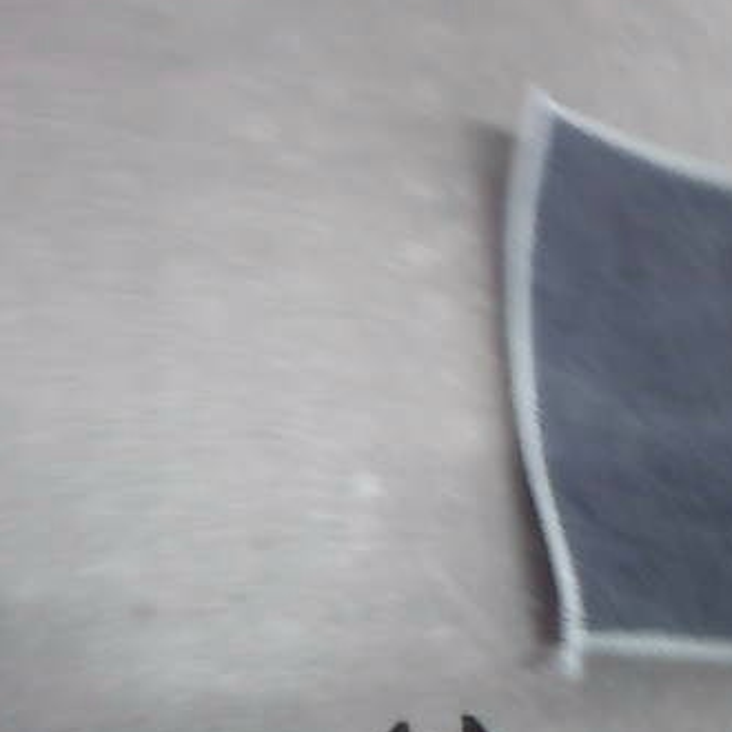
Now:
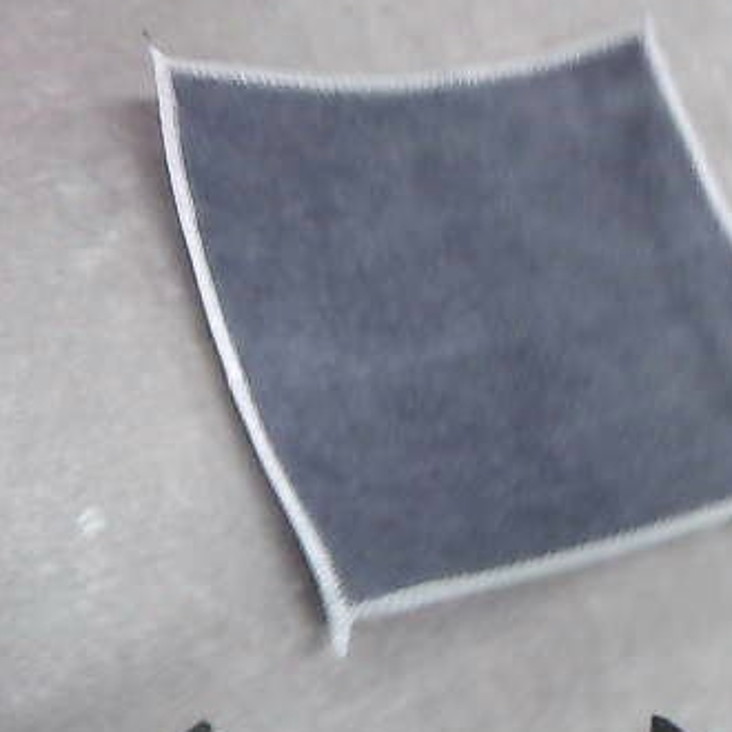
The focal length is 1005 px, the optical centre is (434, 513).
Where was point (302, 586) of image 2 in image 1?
[539, 604]
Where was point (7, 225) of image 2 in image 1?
[359, 204]
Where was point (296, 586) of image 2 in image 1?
[532, 602]
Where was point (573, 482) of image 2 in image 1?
out of view
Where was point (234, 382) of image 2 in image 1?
[523, 400]
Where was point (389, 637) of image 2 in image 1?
[603, 675]
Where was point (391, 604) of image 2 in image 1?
[618, 644]
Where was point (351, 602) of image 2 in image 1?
[585, 632]
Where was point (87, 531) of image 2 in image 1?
[364, 493]
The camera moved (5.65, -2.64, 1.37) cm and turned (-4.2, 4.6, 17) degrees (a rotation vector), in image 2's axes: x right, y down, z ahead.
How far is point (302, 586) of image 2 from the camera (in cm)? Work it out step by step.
Same point in image 1: (539, 604)
Lens distortion: small
Corrected for the turn = (539, 604) rotated by (4.2, -4.6, -17) degrees = (470, 508)
Disparity in x = 470 - 302 = 168 px
Pixels from centre = 470 - 434 = 36 px
Depth = (focal length × move right - pixels from centre × move ahead) / disparity = (1005 × 5.65 - 36 × 1.37) / 168 = (5678.25 - 49.32) / 168 = 5628.93 / 168 = 33.5 cm
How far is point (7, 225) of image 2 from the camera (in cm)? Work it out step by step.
Same point in image 1: (359, 204)
Lens distortion: small
Corrected for the turn = (359, 204) rotated by (4.2, -4.6, -17) degrees = (173, 167)
Disparity in x = 173 - 7 = 166 px
Pixels from centre = 173 - 434 = -261 px
Depth = (focal length × move right - pixels from centre × move ahead) / disparity = (1005 × 5.65 - (-261) × 1.37) / 166 = (5678.25 - (-357.57)) / 166 = 6035.82 / 166 = 36.4 cm
